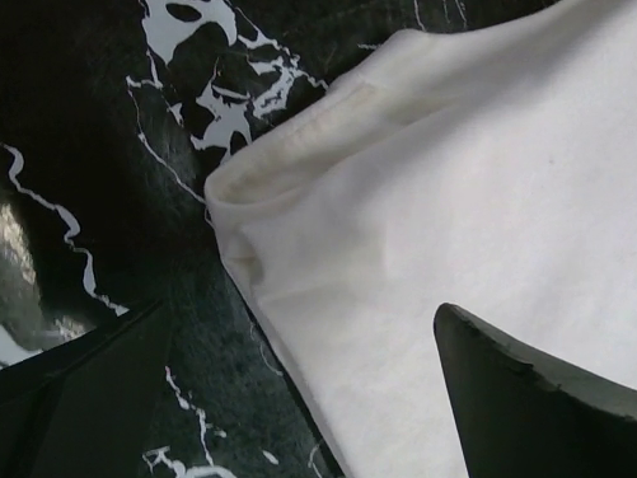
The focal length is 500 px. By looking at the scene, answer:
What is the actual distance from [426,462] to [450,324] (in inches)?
3.31

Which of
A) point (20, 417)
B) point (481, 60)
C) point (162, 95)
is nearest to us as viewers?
point (20, 417)

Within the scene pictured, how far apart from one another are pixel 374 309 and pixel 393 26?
9.8 cm

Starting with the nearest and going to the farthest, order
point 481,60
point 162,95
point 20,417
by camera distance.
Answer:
point 20,417 < point 162,95 < point 481,60

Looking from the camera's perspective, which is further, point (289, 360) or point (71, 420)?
point (289, 360)

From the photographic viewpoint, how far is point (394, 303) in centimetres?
17.3

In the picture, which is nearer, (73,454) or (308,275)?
(73,454)

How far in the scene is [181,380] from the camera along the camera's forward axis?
0.602 feet

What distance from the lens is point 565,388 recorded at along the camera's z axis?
86 mm

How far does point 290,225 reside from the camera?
0.493 ft

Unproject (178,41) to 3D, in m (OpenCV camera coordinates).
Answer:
(-0.042, -0.059, 0.149)

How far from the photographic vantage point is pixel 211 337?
183 millimetres

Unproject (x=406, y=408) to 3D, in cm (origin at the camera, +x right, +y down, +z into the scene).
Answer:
(3.3, 6.5, 18.7)

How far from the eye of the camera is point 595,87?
181 millimetres

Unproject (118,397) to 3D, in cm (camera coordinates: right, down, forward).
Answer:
(-4.5, 3.6, 11.0)

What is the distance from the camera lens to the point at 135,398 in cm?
12.0

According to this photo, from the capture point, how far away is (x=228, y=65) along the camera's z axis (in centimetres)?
15.7

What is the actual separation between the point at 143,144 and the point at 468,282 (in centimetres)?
12.2

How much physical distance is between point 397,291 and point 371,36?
0.290ft

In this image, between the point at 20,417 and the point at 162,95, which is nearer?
the point at 20,417

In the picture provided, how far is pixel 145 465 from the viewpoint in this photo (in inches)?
7.42

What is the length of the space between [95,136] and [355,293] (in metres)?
0.095

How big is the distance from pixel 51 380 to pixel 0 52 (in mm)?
98
